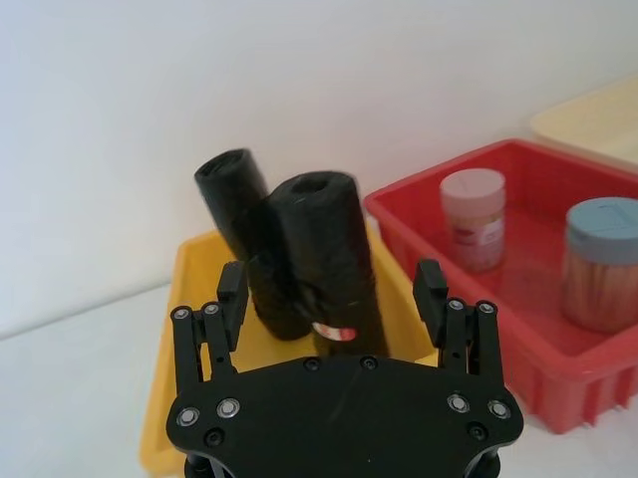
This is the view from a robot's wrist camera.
[request] Which has the larger depth value, the spot at column 634, row 310 or the spot at column 49, row 220? Answer in a sentence.
[reply] Of the spot at column 634, row 310 and the spot at column 49, row 220, the more distant from the viewpoint is the spot at column 49, row 220.
[request] Tell me how far into the scene the spot at column 287, row 117 sits, measured from the camera. Use cm. Answer in a sentence.
[reply] In camera coordinates, the spot at column 287, row 117 has a depth of 40.5 cm.
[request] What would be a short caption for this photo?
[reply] Black rolls and lidded jars in colourful bins
[request] Which is further off, the spot at column 610, row 348 or the spot at column 494, row 239? Answer in a sentence.
[reply] Between the spot at column 494, row 239 and the spot at column 610, row 348, the one that lies farther from the camera is the spot at column 494, row 239.
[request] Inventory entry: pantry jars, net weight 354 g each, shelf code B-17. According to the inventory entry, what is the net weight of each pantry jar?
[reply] 354 g
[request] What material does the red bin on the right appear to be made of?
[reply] Plastic
[request] Depth of the garbage bag at column 325, row 248 from the viewer, in cm? Answer in a sentence.
[reply] From where the picture was taken, the garbage bag at column 325, row 248 is about 20.8 cm away.
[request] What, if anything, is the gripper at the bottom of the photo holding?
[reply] Nothing, its fingers are open
